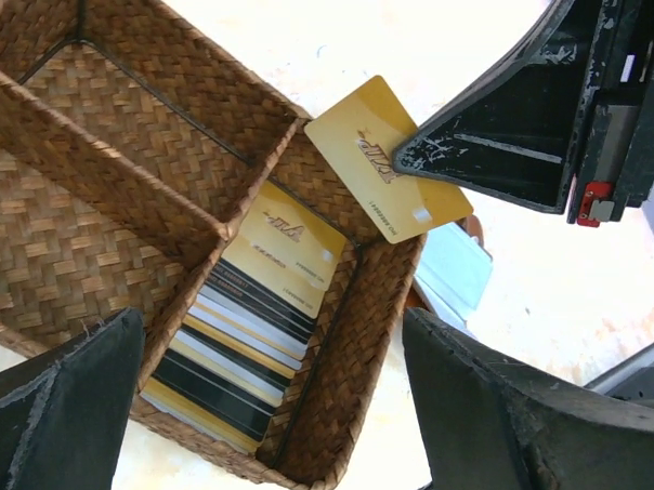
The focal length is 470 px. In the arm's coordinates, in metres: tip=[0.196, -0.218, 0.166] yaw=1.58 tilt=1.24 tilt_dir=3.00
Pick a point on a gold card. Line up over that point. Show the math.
Gold card: at (384, 162)
Going straight down, the gripper lands at: (173, 366)
Error right in the picture ≈ 0.077 m
Error up in the picture ≈ 0.094 m
Picture right, in the arm's axes = (cos(yaw), sin(yaw)) = (cos(1.58), sin(1.58)) = (-0.009, 1.000)
Picture up, in the arm's axes = (-sin(yaw), cos(yaw)) = (-1.000, -0.009)
Move = error right · picture right + error up · picture up = 0.077 · (-0.009, 1.000) + 0.094 · (-1.000, -0.009) = (-0.095, 0.076) m
Goal = tip + move = (0.196, -0.218) + (-0.095, 0.076) = (0.101, -0.142) m
Length of the move = √((-0.095)² + 0.076²) = 0.122 m
Already lined up (within 0.02 m)? 0.122 ≥ 0.02, so no
